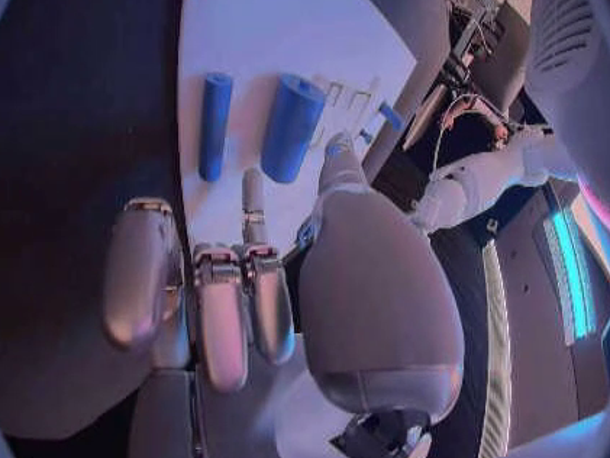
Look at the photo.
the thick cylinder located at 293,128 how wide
Around 3.3 cm.
